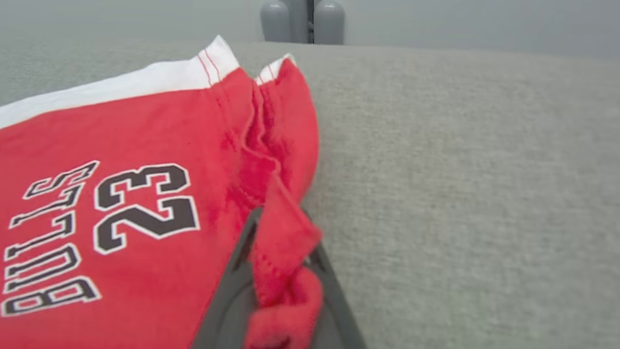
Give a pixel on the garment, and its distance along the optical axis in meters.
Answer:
(2, 246), 0.105 meters

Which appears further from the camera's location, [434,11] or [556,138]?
[434,11]

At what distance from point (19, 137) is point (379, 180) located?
0.15 m

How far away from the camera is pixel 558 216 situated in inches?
4.90

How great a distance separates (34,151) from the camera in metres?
0.14

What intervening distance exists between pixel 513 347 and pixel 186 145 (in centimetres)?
12.5

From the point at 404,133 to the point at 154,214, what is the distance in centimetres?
10.3

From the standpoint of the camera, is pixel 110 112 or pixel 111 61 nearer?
pixel 110 112

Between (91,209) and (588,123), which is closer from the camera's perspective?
(91,209)

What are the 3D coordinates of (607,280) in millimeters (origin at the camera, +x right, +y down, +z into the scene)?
(91, 32, 110)

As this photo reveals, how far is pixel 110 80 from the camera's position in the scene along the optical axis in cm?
17.8

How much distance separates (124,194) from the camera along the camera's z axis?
11.5 cm

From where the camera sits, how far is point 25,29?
0.54 meters

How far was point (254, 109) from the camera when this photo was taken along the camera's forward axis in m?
0.14

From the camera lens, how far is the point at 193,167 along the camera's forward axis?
0.413 ft

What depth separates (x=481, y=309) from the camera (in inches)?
4.08

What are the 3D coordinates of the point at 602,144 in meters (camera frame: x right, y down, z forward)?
(0.117, -0.012, 0.148)

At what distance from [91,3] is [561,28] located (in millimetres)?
608
